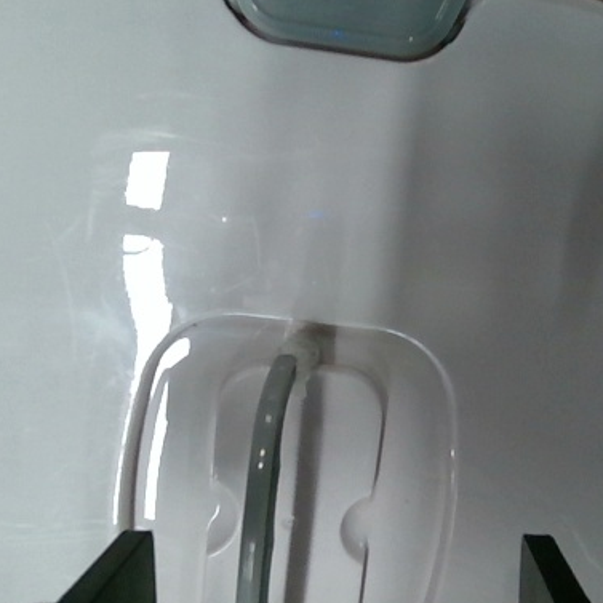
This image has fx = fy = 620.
**Question:** If the robot picked up the lid at (x=503, y=211) and carried it over to the thin arched handle at (x=263, y=517), would it move up or down in the image?
(A) up
(B) down
**Answer:** (B)

**Question:** Imagine someone sliding the thin arched handle at (x=263, y=517) over to the lid at (x=503, y=211). Right or left, in the image?
(A) left
(B) right
**Answer:** (B)

**Question:** Advancing 5 cm: do the gripper fingertips pass the thin arched handle at (x=263, y=517)?
(A) Yes
(B) No
**Answer:** (A)

